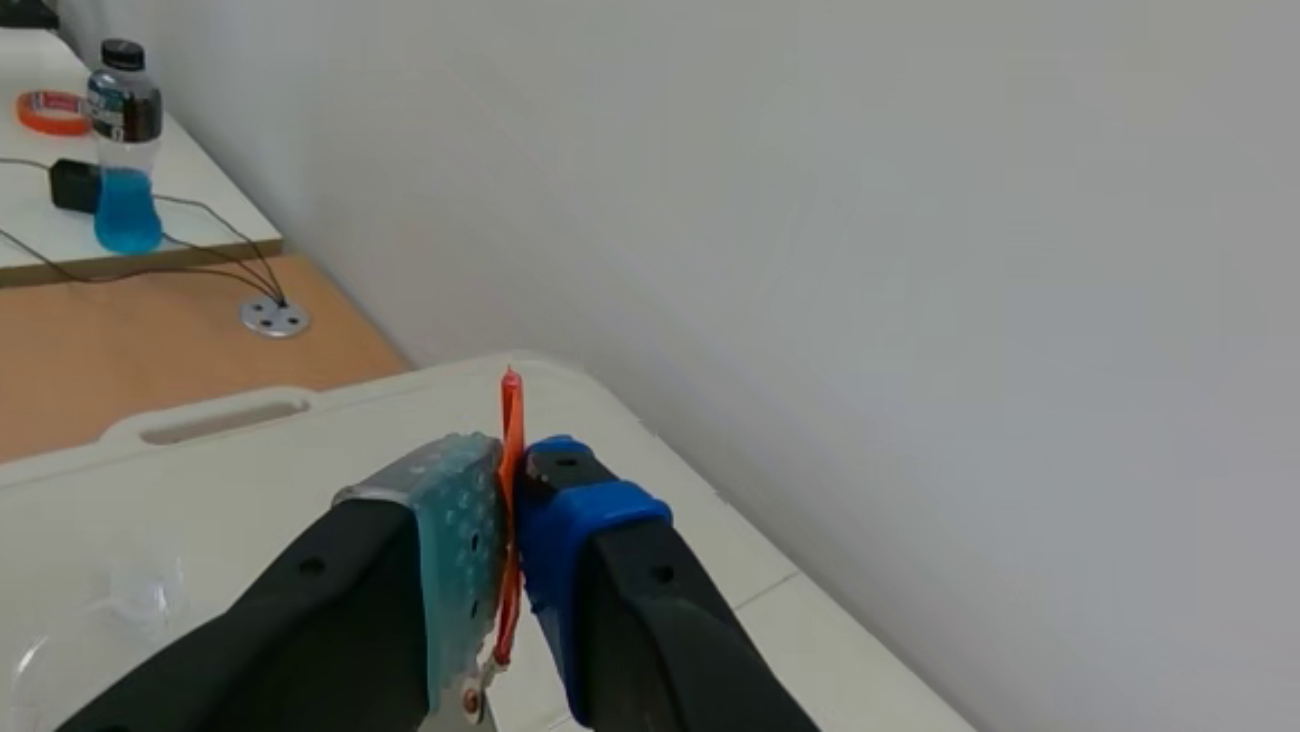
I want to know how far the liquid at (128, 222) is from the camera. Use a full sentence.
Measured from the camera, the liquid at (128, 222) is 98.6 cm away.

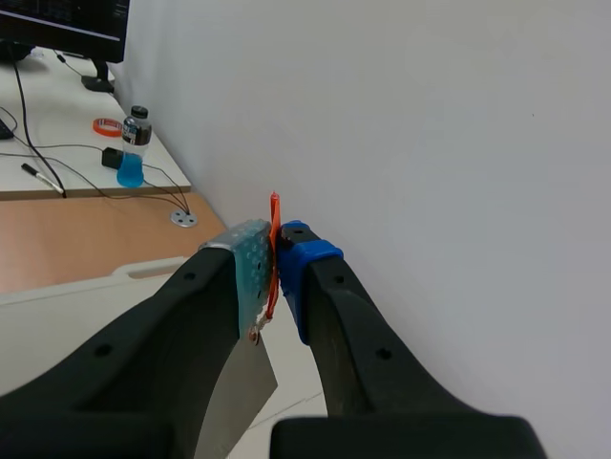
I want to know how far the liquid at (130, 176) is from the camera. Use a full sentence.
Measured from the camera, the liquid at (130, 176) is 104.6 cm away.

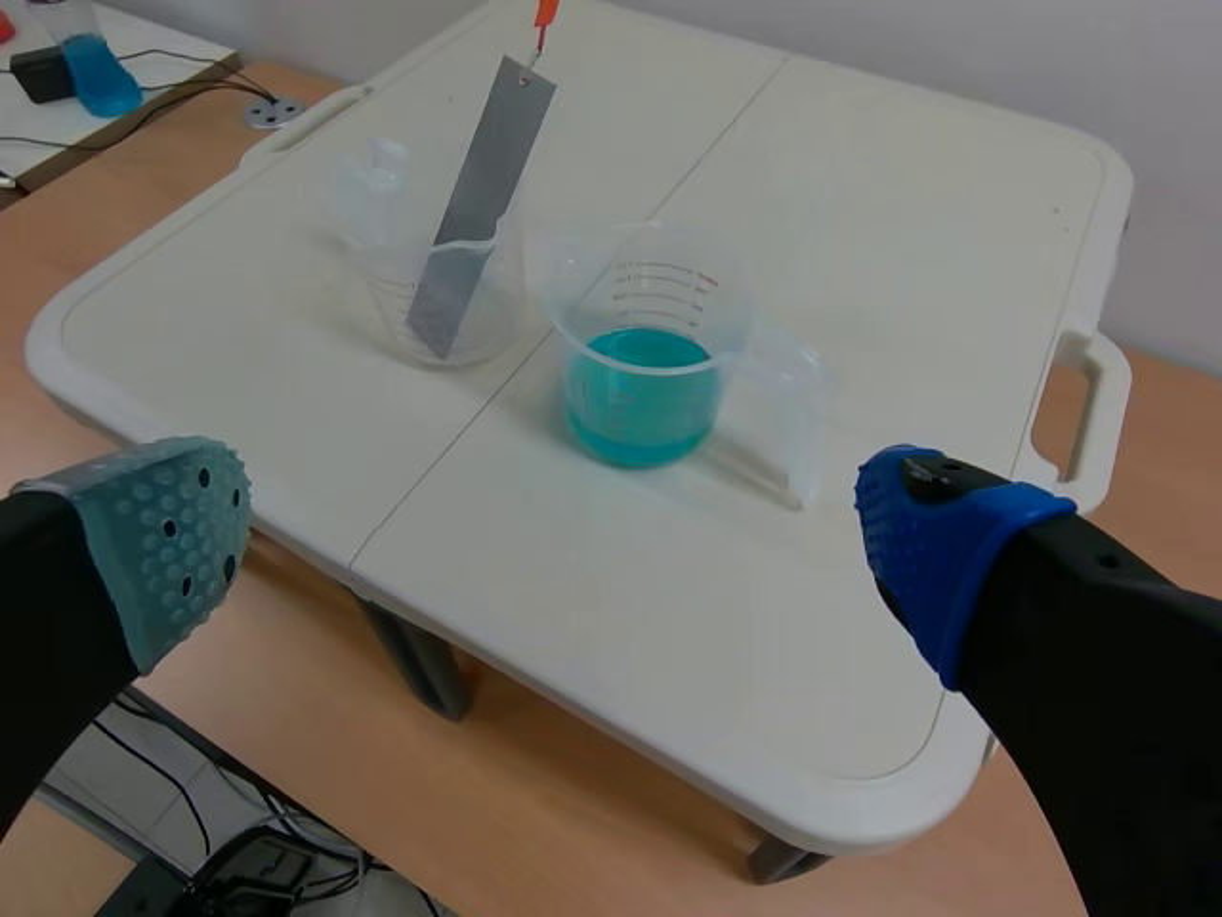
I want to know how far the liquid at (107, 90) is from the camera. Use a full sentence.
Measured from the camera, the liquid at (107, 90) is 92.1 cm away.

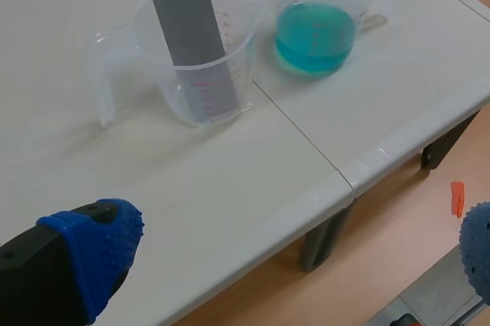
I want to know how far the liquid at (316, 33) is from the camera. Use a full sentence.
Measured from the camera, the liquid at (316, 33) is 35.7 cm away.

